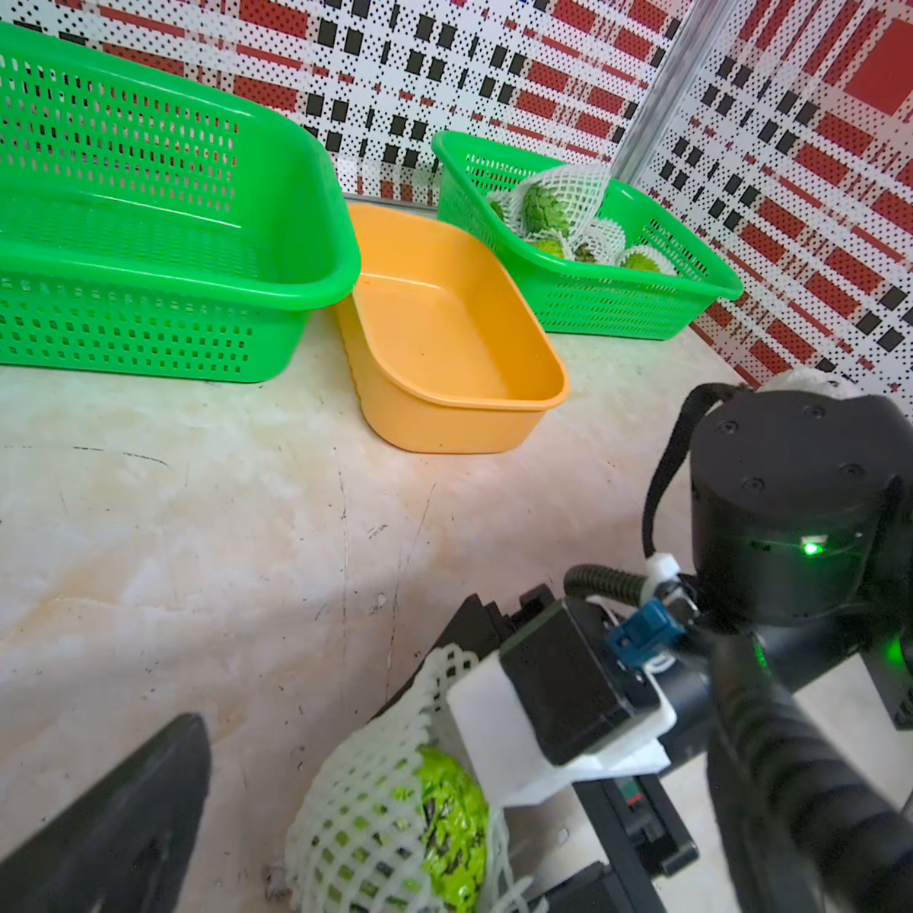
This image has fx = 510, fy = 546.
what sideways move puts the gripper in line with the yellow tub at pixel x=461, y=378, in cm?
right 0.5
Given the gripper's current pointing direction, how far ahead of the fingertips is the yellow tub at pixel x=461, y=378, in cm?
37.1
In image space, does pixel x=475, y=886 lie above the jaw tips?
no
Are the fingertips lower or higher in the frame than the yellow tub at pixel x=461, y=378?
lower
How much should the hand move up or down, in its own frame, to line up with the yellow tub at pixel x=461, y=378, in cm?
down 6.4
